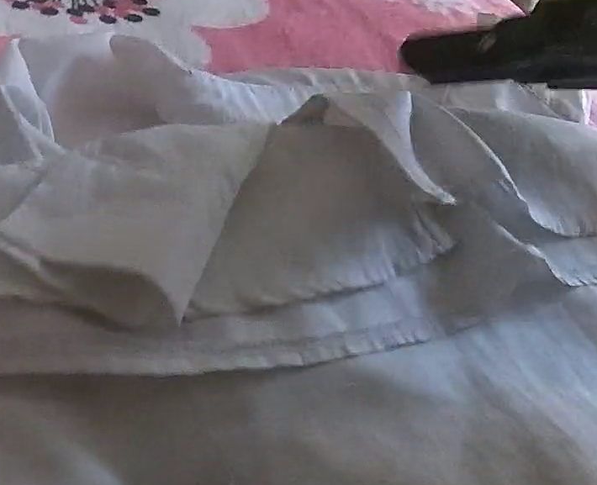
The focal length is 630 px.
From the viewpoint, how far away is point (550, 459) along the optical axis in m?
0.193

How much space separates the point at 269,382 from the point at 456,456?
6.4 centimetres

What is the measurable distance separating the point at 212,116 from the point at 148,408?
5.21 inches

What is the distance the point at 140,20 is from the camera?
0.347m

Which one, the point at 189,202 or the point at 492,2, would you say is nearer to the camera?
the point at 189,202

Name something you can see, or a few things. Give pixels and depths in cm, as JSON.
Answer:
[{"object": "white garment", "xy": [261, 395], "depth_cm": 17.7}]

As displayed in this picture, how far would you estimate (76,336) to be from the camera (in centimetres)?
16.3

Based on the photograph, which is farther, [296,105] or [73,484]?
[296,105]

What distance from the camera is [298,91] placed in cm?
29.6

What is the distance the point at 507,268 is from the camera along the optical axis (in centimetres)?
22.9

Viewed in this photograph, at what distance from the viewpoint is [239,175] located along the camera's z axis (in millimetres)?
198

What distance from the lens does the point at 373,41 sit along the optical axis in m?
0.409

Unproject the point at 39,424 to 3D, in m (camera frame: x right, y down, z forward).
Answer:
(-0.067, 0.045, 0.148)

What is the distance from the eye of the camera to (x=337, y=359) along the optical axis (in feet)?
0.642

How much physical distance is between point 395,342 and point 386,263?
0.029 metres

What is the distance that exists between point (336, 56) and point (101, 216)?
9.47 inches

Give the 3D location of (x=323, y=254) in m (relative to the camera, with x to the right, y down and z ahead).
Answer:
(0.008, 0.004, 0.211)
